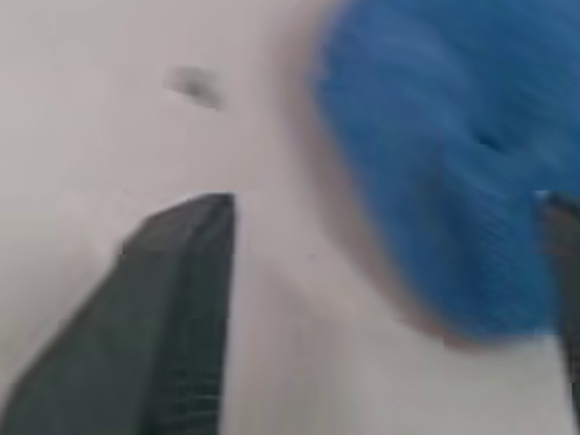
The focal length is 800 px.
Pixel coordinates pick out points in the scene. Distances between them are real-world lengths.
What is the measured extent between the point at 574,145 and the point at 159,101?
8.2 cm

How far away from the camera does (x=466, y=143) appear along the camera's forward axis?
14.7 cm

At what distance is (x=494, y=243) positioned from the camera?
138 millimetres

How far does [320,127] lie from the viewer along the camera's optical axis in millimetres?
153

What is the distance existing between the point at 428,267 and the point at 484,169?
0.022 m

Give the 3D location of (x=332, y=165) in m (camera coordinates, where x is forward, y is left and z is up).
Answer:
(0.148, -0.008, 0.010)

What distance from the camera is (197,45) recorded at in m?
0.154

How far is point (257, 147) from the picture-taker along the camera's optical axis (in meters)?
0.145

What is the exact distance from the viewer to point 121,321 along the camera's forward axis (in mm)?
70

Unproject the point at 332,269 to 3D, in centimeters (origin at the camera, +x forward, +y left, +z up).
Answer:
(13.5, -0.7, -0.9)

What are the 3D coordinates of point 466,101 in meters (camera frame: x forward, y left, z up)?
(0.154, -0.035, 0.023)

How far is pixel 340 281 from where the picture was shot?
0.134 meters

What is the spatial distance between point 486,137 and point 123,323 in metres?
0.101

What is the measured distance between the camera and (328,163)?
0.148 metres

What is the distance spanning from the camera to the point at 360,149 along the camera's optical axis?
148 millimetres

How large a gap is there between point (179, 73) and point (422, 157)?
0.158 feet

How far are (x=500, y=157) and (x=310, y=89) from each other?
0.039 metres
